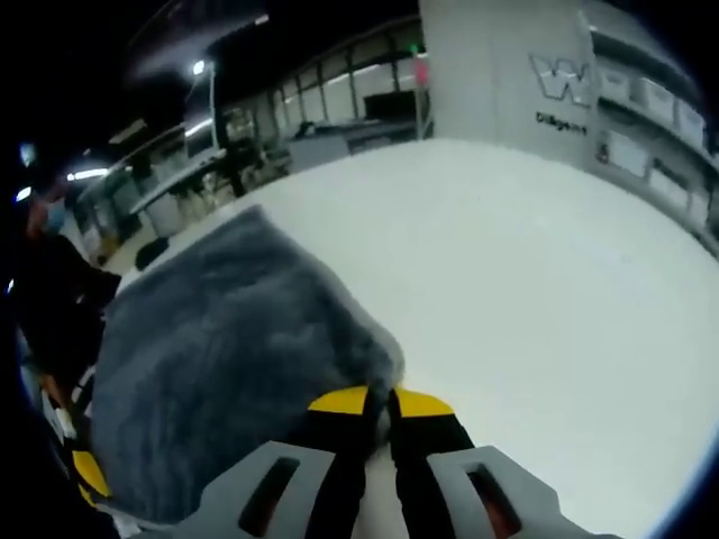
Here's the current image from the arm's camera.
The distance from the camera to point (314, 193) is 403 millimetres.
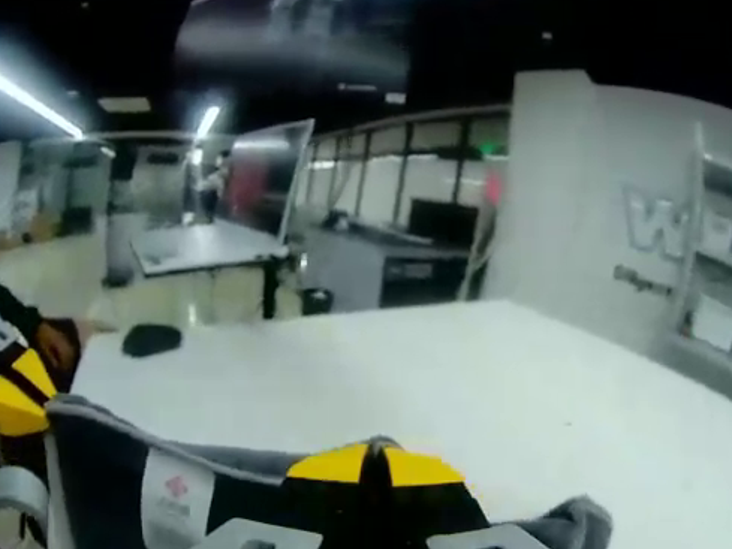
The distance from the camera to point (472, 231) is 2715 millimetres.
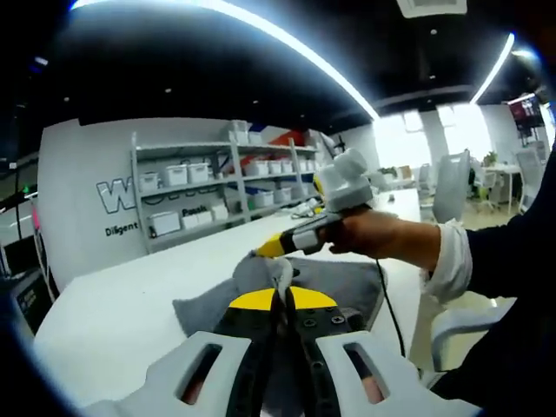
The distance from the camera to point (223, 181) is 2543 millimetres.
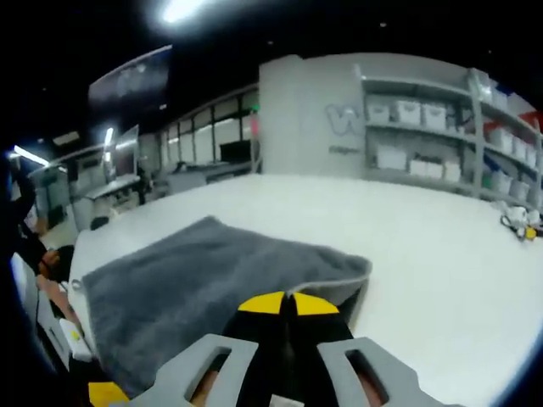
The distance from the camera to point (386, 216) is 413 millimetres.
